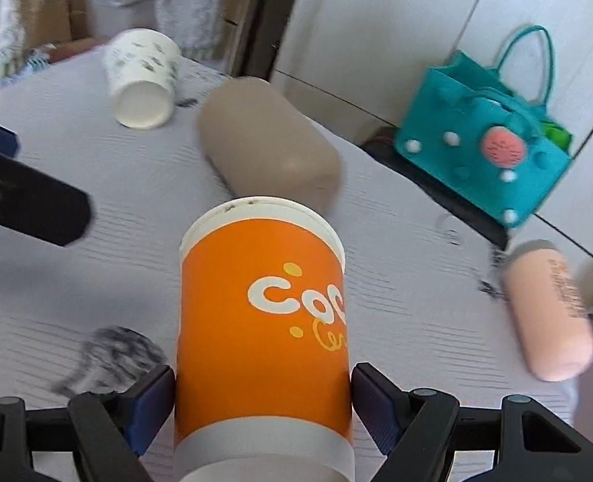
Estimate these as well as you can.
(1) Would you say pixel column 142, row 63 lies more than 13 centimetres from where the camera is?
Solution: yes
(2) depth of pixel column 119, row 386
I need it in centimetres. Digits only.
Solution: 20
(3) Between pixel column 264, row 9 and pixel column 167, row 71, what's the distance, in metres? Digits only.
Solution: 0.43
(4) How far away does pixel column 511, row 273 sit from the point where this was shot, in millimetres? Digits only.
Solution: 347
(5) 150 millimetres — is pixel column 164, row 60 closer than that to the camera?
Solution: no
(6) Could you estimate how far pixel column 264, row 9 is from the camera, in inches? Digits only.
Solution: 27
